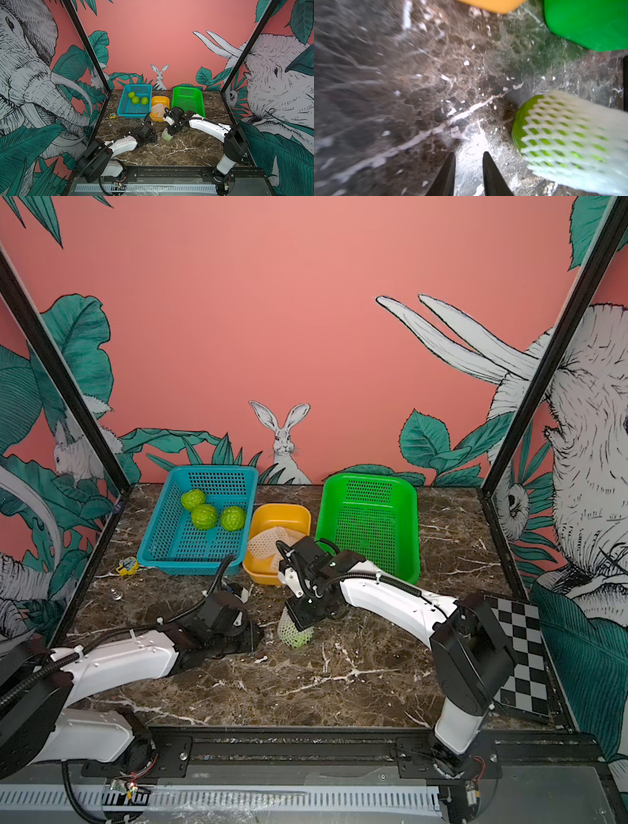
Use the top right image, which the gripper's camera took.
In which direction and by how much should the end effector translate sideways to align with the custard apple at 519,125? Right by 0.054 m.
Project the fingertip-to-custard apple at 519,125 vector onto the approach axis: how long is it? 0.028 m.
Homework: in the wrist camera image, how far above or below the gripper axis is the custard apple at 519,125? Up by 0.009 m.
